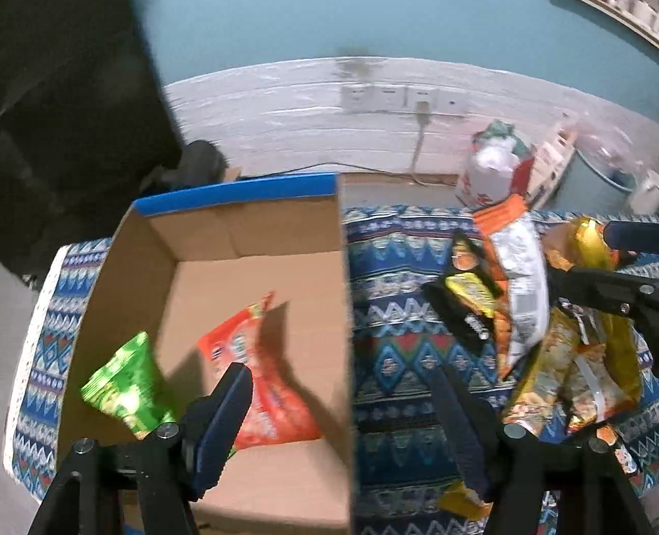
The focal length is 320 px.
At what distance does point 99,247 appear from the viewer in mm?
395

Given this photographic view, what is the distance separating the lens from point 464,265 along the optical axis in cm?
29.2

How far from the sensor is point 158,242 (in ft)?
1.077

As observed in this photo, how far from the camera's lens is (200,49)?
0.623 meters

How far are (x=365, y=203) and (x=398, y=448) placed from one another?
777 mm

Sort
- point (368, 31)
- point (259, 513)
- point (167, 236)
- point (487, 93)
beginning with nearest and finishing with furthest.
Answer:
1. point (259, 513)
2. point (167, 236)
3. point (368, 31)
4. point (487, 93)

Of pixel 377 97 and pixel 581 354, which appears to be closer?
pixel 581 354

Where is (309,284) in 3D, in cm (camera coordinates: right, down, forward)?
(-2.1, 1.8, 33.2)

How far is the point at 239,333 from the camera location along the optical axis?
250mm

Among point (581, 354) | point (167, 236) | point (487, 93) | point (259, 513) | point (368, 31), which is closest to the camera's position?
point (259, 513)

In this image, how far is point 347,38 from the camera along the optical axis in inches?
24.11

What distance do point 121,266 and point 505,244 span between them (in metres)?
0.352

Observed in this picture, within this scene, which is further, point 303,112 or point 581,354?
point 303,112

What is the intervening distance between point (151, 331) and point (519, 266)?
1.207 feet

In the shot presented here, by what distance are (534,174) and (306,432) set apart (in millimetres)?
928

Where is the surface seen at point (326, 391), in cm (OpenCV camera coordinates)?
(-0.3, 11.0, 26.6)

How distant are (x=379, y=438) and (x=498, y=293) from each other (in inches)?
7.02

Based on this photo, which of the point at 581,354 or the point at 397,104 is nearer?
the point at 581,354

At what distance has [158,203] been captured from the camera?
286mm

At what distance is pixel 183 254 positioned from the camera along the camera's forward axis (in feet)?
1.168

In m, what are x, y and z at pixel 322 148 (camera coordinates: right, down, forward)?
(-0.024, -0.355, 0.891)

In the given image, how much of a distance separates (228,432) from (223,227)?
0.267m

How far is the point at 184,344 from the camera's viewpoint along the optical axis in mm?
305
